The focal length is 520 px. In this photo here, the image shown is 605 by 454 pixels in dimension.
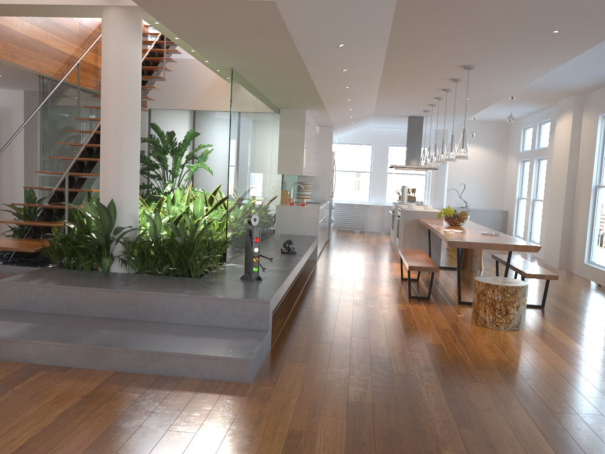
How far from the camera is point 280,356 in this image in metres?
3.66

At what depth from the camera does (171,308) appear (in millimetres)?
3808

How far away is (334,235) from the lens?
459 inches

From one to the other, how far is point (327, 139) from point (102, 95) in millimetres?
6337

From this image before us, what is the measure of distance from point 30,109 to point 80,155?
105 inches

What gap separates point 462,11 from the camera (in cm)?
386

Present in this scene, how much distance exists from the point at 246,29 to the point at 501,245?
315cm

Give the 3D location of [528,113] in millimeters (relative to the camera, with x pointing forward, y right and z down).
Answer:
(10208, 4403, -2216)

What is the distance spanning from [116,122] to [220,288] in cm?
166

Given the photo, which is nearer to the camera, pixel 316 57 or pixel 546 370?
pixel 546 370

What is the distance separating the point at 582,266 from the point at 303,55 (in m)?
5.63

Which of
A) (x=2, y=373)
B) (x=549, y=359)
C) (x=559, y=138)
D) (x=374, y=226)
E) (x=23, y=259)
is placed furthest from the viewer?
(x=374, y=226)

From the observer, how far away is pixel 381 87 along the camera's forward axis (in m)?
7.18

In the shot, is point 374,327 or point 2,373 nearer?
point 2,373

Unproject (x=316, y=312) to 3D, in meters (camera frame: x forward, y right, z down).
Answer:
(4.92, 0.13, 0.80)

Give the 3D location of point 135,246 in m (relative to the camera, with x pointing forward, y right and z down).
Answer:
(4.42, -1.41, 0.16)

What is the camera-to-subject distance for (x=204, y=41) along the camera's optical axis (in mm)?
4077

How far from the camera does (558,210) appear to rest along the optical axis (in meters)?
8.44

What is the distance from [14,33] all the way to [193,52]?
6.35 ft

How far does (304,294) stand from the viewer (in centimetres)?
564

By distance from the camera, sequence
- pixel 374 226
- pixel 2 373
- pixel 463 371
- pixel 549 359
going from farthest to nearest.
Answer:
1. pixel 374 226
2. pixel 549 359
3. pixel 463 371
4. pixel 2 373

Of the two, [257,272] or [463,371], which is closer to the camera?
[463,371]

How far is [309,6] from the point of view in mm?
3313
